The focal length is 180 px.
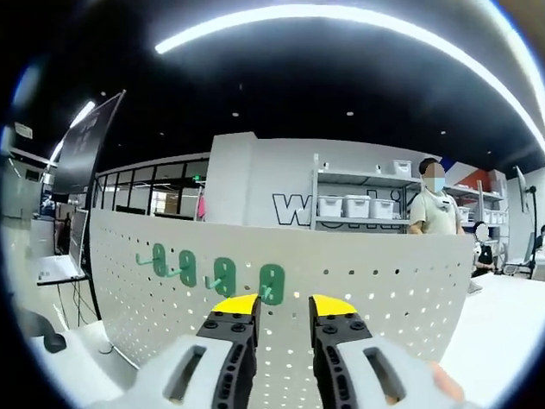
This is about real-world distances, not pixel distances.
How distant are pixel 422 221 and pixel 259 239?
128.9 centimetres

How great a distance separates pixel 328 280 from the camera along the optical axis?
0.518 ft

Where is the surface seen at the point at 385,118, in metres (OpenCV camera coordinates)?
(1.610, -1.263, 2.049)

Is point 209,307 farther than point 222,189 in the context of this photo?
No

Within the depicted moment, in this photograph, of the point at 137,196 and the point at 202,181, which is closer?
the point at 202,181

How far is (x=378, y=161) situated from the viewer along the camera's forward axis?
257.8 centimetres

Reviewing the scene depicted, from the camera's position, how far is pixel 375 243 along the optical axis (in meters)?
0.154

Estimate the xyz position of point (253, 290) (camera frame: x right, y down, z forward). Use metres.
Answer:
(-0.020, 0.087, 0.170)

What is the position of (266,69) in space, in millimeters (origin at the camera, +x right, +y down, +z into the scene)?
(-84, -1508, 1629)

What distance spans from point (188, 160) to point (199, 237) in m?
4.152

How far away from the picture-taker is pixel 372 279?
149 millimetres

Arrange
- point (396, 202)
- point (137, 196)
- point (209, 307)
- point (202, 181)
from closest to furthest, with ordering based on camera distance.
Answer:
point (209, 307) < point (396, 202) < point (202, 181) < point (137, 196)

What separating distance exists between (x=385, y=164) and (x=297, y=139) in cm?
152.3

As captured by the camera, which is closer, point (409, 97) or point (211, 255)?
point (211, 255)

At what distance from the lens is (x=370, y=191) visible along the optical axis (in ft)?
8.313

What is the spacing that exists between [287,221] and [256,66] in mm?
2143

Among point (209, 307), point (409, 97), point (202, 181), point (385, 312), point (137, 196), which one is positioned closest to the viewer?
point (385, 312)

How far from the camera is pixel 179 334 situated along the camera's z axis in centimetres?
18.2

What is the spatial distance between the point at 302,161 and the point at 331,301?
2846 millimetres

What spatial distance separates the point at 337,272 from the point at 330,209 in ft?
6.374

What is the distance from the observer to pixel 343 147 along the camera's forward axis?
273.0 centimetres

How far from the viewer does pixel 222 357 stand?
0.040 metres

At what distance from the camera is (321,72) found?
5.151ft
